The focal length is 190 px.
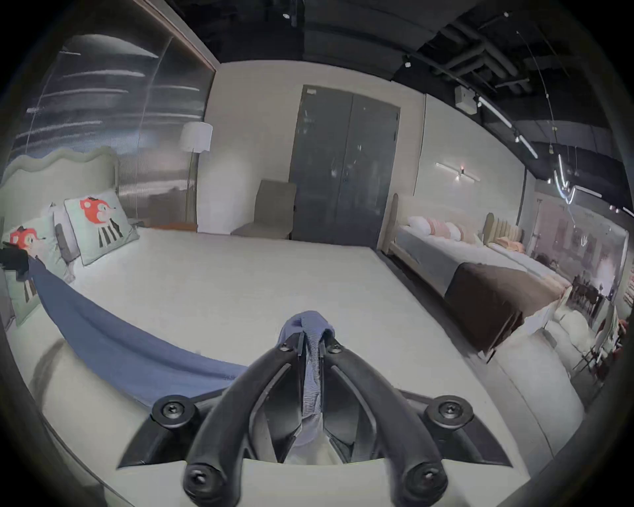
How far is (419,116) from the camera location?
2121 millimetres

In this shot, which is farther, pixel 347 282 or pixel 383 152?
pixel 383 152

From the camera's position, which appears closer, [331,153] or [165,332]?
[165,332]

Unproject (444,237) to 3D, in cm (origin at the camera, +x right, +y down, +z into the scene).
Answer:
(173.3, -22.9, 217.3)

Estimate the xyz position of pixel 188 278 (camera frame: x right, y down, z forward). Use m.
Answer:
(-0.452, 0.083, 0.560)

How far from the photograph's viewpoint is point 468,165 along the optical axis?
2.40 metres

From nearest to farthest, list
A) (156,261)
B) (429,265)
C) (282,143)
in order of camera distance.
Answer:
1. (156,261)
2. (429,265)
3. (282,143)

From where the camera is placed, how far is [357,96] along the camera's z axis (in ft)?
6.59

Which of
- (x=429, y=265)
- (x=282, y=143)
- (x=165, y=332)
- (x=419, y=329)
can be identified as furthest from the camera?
(x=282, y=143)

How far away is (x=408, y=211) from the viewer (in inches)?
96.17

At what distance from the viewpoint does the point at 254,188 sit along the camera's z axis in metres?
2.36

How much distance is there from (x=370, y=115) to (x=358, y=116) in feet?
0.60

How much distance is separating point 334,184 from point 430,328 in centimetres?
233.4

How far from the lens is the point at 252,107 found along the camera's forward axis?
1.95 metres

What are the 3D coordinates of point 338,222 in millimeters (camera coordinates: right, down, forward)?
(316, -461, 2694)

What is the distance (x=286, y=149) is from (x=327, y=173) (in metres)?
0.65

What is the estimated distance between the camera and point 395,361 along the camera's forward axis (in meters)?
0.37

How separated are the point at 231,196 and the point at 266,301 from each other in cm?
228.7

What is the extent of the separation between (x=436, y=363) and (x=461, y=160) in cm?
355.6

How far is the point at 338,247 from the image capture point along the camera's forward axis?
3.618 ft

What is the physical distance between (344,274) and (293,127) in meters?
2.28

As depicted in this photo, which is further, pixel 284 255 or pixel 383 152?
pixel 383 152

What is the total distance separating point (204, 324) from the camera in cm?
38.9
